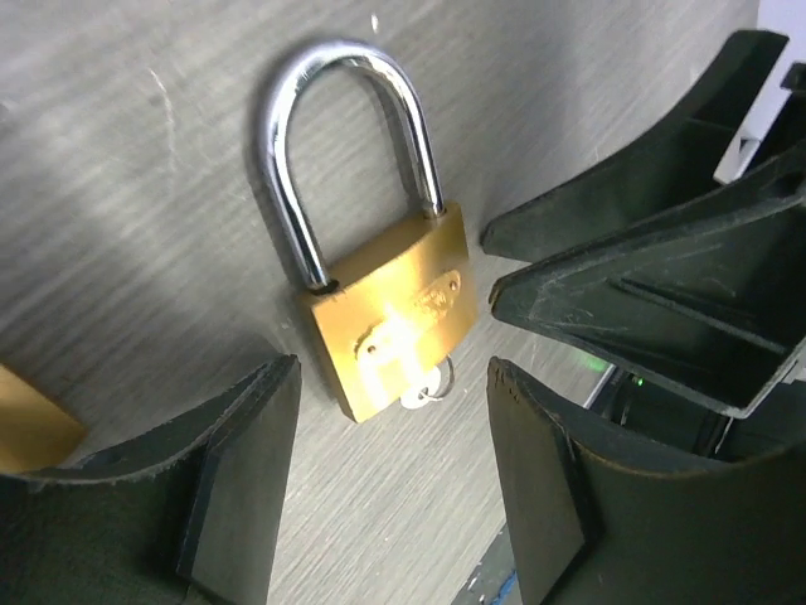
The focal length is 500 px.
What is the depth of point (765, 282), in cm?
13.6
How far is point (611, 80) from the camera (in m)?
0.249
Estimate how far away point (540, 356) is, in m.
0.282
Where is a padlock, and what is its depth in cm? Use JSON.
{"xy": [393, 308], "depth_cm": 15.8}
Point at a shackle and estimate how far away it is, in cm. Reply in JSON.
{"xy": [331, 53], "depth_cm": 12.9}
